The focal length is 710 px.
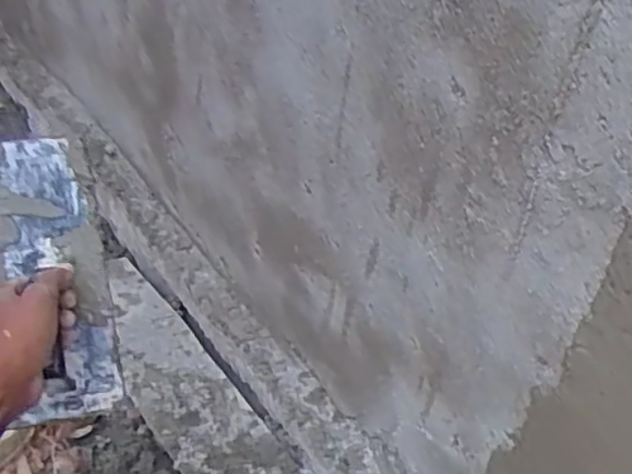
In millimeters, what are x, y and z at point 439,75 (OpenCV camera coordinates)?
(92, -121, 524)

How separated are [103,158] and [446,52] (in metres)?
0.879

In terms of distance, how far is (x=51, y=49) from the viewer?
4.350ft

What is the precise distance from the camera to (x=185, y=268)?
1.092 m

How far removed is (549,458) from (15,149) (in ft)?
1.994

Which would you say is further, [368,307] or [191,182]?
[191,182]

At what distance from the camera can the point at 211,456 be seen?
98.5 cm

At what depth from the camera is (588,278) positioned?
478mm

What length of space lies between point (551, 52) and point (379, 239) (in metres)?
0.279

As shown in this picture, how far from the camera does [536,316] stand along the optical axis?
20.90 inches

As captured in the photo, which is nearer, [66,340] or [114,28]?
[66,340]

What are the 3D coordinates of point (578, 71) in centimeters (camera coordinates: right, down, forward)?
(16.0, -10.1, 42.2)

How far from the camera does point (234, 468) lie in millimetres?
976

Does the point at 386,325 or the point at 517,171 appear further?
the point at 386,325

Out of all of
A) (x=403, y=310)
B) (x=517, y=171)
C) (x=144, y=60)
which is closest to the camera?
(x=517, y=171)

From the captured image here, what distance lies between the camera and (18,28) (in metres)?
1.432

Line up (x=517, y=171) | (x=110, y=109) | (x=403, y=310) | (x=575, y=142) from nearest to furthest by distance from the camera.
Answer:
(x=575, y=142) < (x=517, y=171) < (x=403, y=310) < (x=110, y=109)

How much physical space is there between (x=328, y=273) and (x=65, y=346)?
280 mm

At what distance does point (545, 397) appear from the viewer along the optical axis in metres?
0.559

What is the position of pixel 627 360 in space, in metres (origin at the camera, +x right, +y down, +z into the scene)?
(0.210, 0.083, 0.470)

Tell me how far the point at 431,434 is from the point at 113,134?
803 mm

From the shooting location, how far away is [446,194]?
569 millimetres

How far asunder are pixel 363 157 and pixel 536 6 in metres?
0.246
